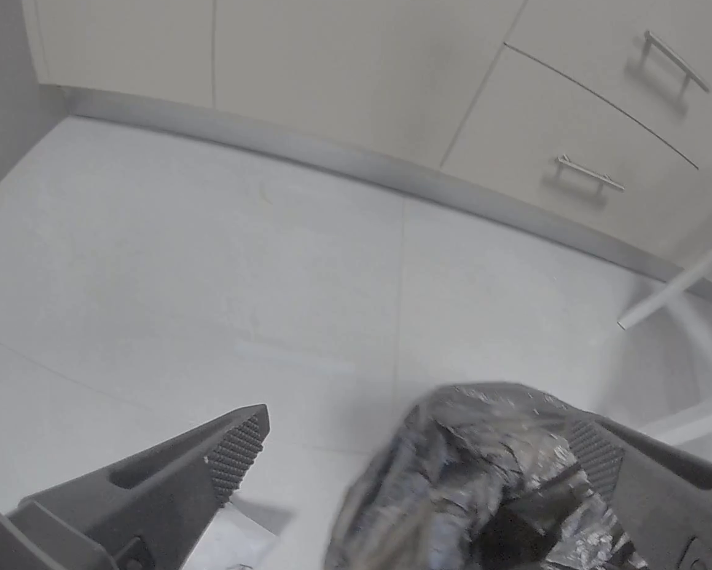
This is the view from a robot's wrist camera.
Operator: quick q: pixel (221, 386) under 190 mm from the cam? Answer yes or no.
Robot: no
Operator: Which of these is closer to the viewer: pixel (387, 77) or pixel (463, 264)?
Robot: pixel (387, 77)
Operator: Please compute the straight-line distance between pixel (473, 303) and pixel (593, 114). Report lengths in millimetres.
Robot: 357 mm
Operator: How much extra distance from the camera does pixel (287, 420) have compared with pixel (392, 475) in millimetres?
Robot: 212 mm
Operator: How far apart are pixel (287, 420) and pixel (463, 264) in real space, point to point in millimetres?
Robot: 380 mm
Operator: Need depth of pixel (473, 303) from the camera. Report lengths in millimetres.
Robot: 502 mm
Operator: How far off is pixel (392, 475) from pixel (221, 386) in millimetres?
Robot: 278 mm
